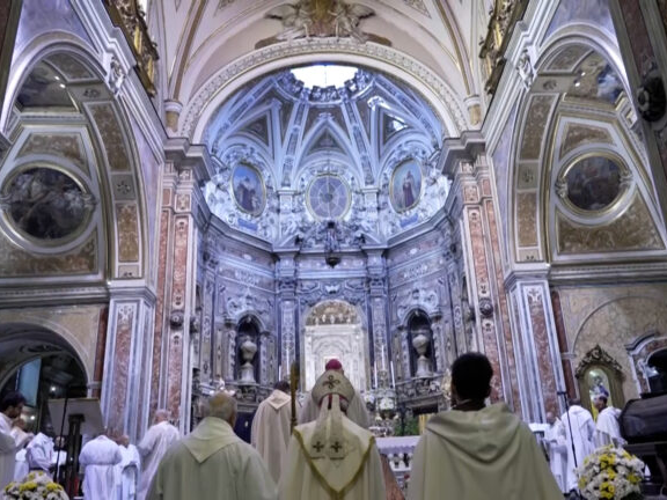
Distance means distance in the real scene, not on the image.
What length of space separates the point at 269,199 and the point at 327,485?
1769 cm

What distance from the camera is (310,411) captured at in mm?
4996

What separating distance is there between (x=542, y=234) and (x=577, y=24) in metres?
4.97

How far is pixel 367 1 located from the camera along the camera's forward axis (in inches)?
631

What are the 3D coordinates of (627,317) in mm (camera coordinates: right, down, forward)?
(6125, 1414, 12570)

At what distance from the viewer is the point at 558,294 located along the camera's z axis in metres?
12.4

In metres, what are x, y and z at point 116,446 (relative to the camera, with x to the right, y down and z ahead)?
(-3.21, 2.91, 9.23)

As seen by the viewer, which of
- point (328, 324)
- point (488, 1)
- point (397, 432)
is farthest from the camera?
point (328, 324)

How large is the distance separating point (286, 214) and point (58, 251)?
973 centimetres

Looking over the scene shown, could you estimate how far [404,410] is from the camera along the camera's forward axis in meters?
17.9

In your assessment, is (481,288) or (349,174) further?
(349,174)

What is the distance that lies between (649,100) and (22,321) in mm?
11667

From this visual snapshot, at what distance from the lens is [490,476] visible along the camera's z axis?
105 inches

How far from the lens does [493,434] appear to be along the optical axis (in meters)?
2.72

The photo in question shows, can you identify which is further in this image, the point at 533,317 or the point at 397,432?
the point at 397,432

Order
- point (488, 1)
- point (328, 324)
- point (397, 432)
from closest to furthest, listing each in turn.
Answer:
point (488, 1) < point (397, 432) < point (328, 324)

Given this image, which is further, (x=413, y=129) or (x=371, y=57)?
(x=413, y=129)

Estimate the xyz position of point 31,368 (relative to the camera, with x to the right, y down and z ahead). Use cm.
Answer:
(-877, 345, 1822)

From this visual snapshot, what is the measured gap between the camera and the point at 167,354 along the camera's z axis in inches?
497

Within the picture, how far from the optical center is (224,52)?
15812 millimetres

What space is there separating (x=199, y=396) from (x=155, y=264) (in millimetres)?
4057

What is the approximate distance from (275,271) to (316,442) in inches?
644

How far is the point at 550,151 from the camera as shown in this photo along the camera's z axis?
1207 centimetres
